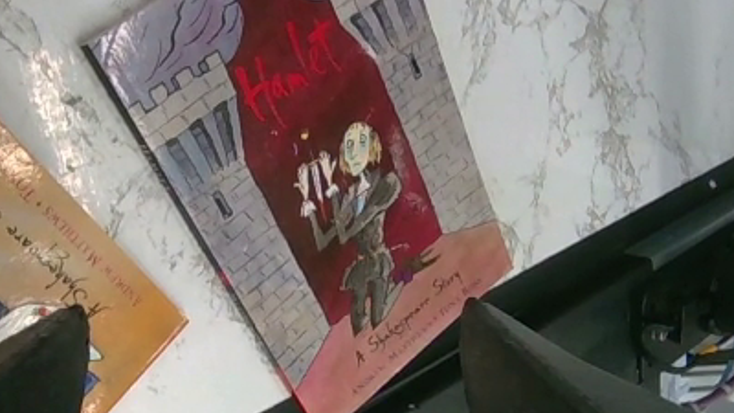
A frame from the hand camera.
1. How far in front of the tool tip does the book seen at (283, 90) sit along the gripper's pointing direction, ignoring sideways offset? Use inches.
5.2
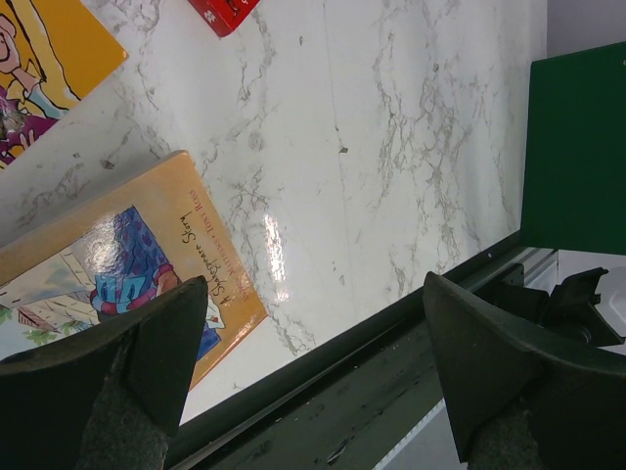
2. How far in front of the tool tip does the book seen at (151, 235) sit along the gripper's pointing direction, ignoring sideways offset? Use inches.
1.9
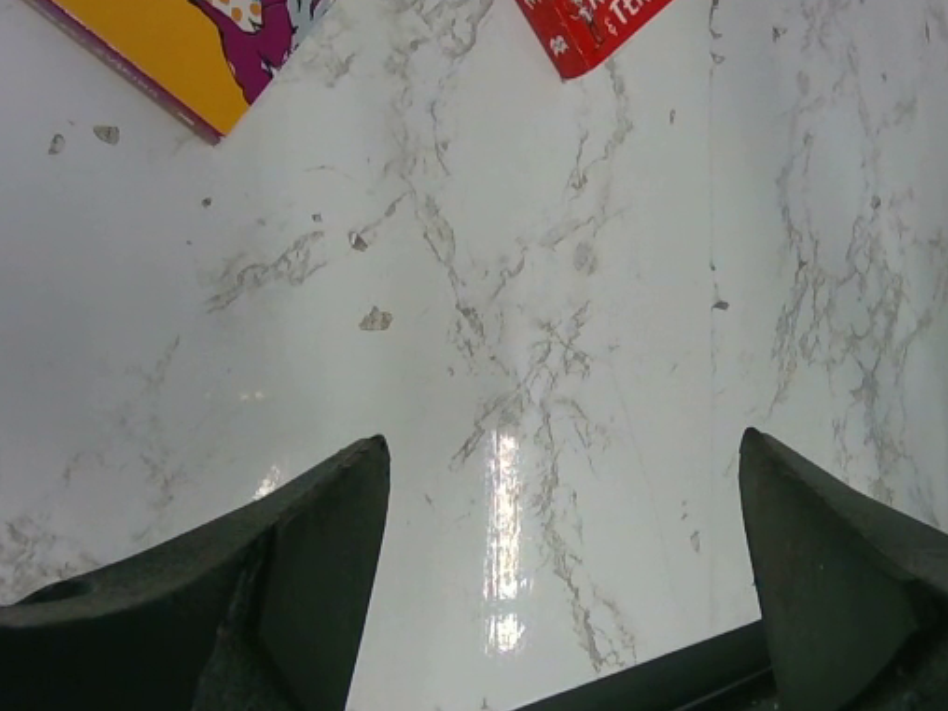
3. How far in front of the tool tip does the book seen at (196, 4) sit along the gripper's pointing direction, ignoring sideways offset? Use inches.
4.2
